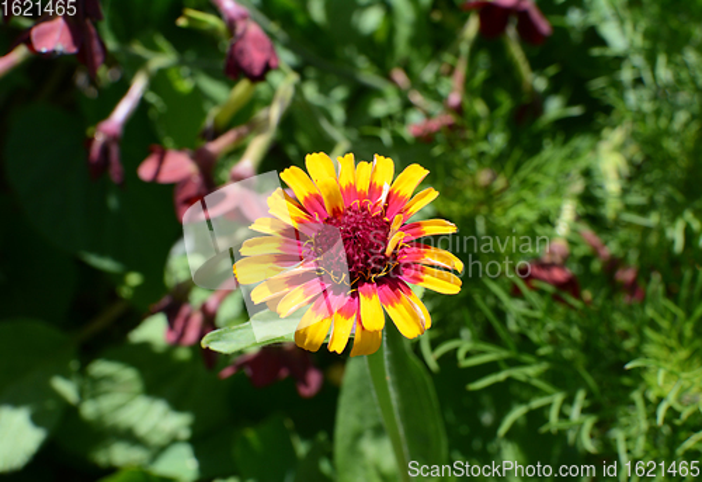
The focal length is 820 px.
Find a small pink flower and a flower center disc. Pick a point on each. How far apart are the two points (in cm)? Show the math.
Small pink flower: pixel (278, 368), depth: about 25.9 cm
Flower center disc: pixel (353, 245), depth: about 19.3 cm
Gap in the image plane: about 4.6 cm
Depth gap = 25.9 - 19.3 = 6.6 cm
Total distance = sqrt(gap in the image plane^2 + depth gap^2) = sqrt(4.6^2 + 6.6^2) = 8.0 cm
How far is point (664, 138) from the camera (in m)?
0.298
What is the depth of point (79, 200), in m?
0.306
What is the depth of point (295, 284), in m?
0.188
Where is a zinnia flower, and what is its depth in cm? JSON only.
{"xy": [347, 252], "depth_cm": 19.1}
